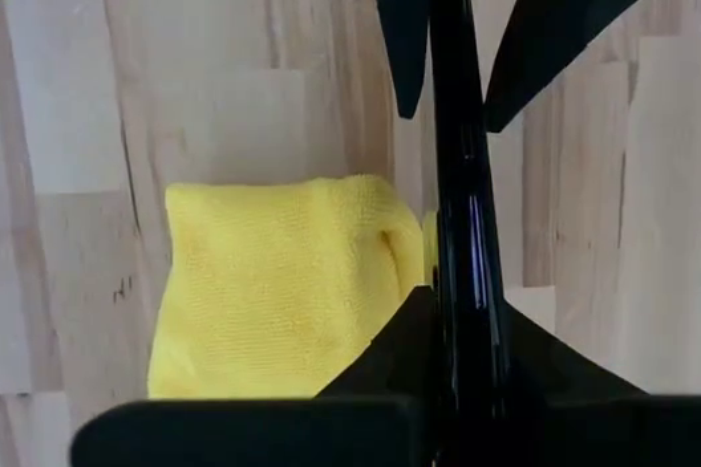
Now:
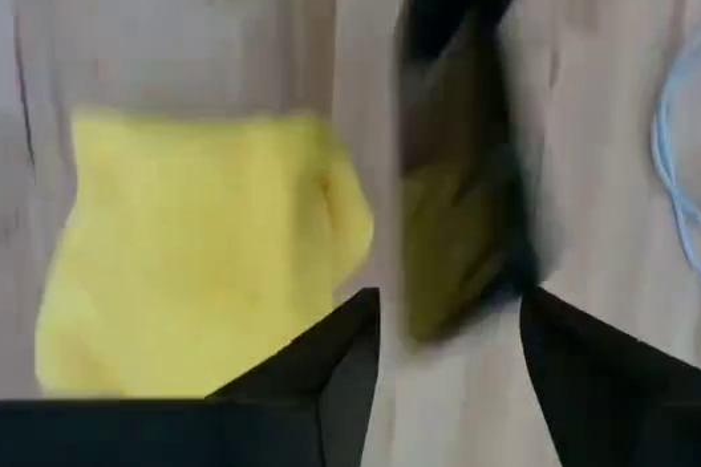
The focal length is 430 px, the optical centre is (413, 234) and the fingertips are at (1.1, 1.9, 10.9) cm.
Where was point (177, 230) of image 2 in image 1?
[255, 288]
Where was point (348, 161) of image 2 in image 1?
[409, 213]
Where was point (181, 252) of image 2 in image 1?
[259, 309]
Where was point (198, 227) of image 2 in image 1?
[273, 285]
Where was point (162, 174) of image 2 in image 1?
[240, 238]
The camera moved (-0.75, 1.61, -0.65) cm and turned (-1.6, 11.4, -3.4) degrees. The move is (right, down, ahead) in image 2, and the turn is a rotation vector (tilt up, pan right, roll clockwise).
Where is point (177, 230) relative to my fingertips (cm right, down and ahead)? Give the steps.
Same point in image 1: (255, 288)
Lens distortion: small
Without the rotation = (255, 288) rotated by (1.6, -11.4, 3.4) degrees = (146, 268)
Shift in y = 268 - 230 = 38 px
Pixels from centre = 268 - 234 = 34 px
Depth = (focal length * move down - pixels from centre * move ahead) / shift = (430 * 1.61 - 34 * (-0.65)) / 38 = (692.3 - (-22.1)) / 38 = 714.4 / 38 = 18.8 cm
Right of the camera = (x - centre x) * depth / focal length = (177 - 413) * 18.8 / 430 = -10.3 cm
Down from the camera = (y - centre y) * depth / focal length = (230 - 234) * 18.8 / 430 = -0.2 cm
From the fingertips = (right, down, depth) - fingertips = (-10.3, -0.2, 18.8) - (1.1, 1.9, 10.9) = (-11.4, -2.1, 7.9) cm
Between the fingers? no
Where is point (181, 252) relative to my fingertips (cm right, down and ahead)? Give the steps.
Same point in image 1: (259, 309)
Lens distortion: small
Without the rotation = (259, 309) rotated by (1.6, -11.4, 3.4) degrees = (150, 291)
Shift in y = 291 - 252 = 39 px
Pixels from centre = 291 - 234 = 57 px
Depth = (focal length * move down - pixels from centre * move ahead) / shift = (430 * 1.61 - 57 * (-0.65)) / 39 = (692.3 - (-37.05)) / 39 = 729.35 / 39 = 18.7 cm
Right of the camera = (x - centre x) * depth / focal length = (181 - 413) * 18.7 / 430 = -10.1 cm
Down from the camera = (y - centre y) * depth / focal length = (252 - 234) * 18.7 / 430 = 0.8 cm
From the fingertips = (right, down, depth) - fingertips = (-10.1, 0.8, 18.7) - (1.1, 1.9, 10.9) = (-11.2, -1.1, 7.8) cm
Between the fingers? no
